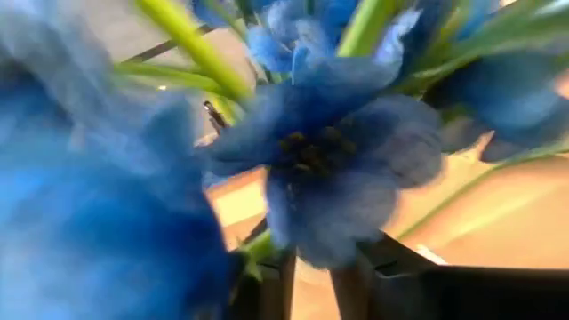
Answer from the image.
Range to the point at [317, 183], in m? 0.083
distance from camera to the point at [494, 196], in m? 0.289
Camera-to-point at [542, 173] range, in m? 0.291
Is the point at [372, 249] nearer to the camera than the point at [512, 186], or the other way round? point at [372, 249]
